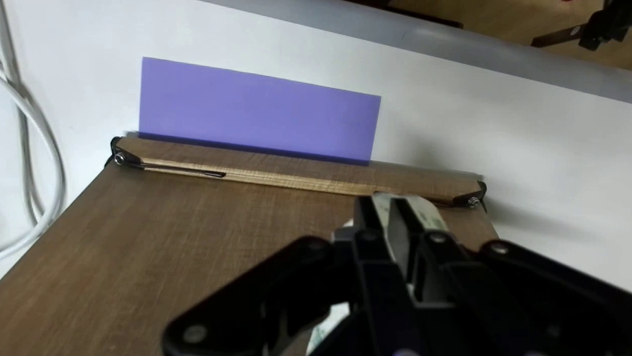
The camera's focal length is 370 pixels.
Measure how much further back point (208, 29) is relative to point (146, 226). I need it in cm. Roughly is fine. 7
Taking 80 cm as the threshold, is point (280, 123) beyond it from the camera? No.
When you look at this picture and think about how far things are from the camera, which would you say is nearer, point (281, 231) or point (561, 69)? point (281, 231)
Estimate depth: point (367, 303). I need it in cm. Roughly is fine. 9
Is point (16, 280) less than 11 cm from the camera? No.
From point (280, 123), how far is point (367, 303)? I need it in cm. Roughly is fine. 34
